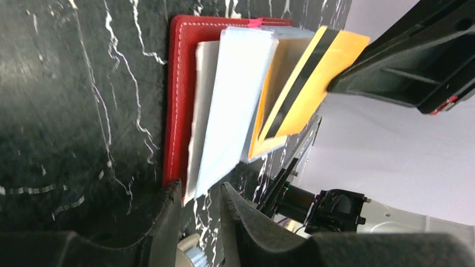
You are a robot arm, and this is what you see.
gripper tip distance to the red leather booklet-style card holder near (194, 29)	8 cm
